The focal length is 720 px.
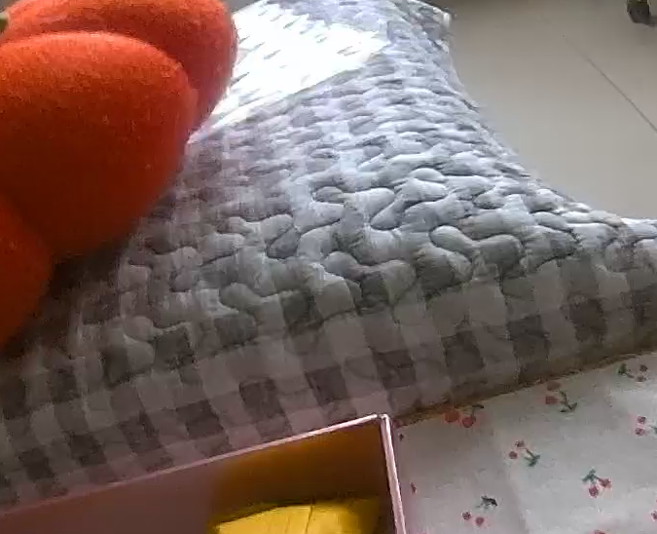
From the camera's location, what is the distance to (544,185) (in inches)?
14.09

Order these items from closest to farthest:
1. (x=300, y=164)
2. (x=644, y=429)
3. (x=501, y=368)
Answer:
(x=644, y=429), (x=501, y=368), (x=300, y=164)

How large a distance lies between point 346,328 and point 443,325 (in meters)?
0.042

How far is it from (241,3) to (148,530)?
2.129 feet

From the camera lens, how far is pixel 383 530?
26.9 cm

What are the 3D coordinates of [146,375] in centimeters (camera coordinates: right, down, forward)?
(-8.4, 4.9, 32.7)

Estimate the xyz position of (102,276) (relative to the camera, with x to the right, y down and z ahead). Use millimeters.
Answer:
(-118, 3, 369)

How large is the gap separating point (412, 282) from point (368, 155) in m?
0.092

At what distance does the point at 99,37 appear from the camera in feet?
1.136

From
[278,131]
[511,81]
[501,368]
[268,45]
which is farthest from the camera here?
[511,81]

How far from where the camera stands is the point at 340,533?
23.7cm

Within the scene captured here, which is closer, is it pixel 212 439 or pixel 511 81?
pixel 212 439

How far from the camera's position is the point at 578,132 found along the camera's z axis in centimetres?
116.3

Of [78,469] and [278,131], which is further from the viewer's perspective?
[278,131]

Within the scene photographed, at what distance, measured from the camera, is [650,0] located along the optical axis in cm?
148.4

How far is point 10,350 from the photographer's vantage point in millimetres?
353

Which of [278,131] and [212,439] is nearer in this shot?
[212,439]

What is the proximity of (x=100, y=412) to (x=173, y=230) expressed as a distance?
0.104 m

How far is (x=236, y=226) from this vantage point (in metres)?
0.361

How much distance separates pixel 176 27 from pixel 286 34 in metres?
0.265

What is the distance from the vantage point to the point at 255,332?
32.3cm

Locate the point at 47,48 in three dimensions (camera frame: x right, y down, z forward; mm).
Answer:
(-138, -116, 339)

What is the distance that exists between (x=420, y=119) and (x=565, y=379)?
176 millimetres
